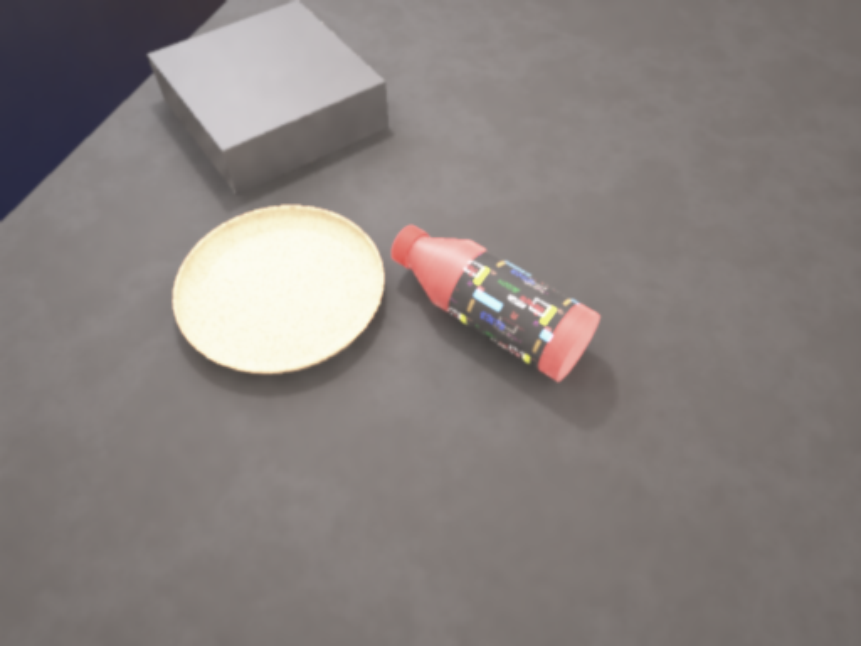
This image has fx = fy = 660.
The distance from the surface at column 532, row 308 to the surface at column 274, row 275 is 21.0 cm.
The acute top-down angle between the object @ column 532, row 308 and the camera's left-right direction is 38 deg.
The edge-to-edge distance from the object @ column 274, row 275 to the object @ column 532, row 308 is 1.0 cm.
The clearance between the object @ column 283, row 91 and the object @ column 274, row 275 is 4.0 cm.
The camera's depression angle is 56 deg.
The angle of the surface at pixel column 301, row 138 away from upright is 0 deg.
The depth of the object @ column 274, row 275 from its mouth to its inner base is 1.3 cm.
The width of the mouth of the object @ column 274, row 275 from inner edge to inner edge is 15.6 cm.
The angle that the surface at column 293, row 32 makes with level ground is 0 deg.
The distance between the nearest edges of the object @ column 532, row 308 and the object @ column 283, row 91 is 14.5 cm.
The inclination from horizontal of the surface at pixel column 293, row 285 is 0 deg.
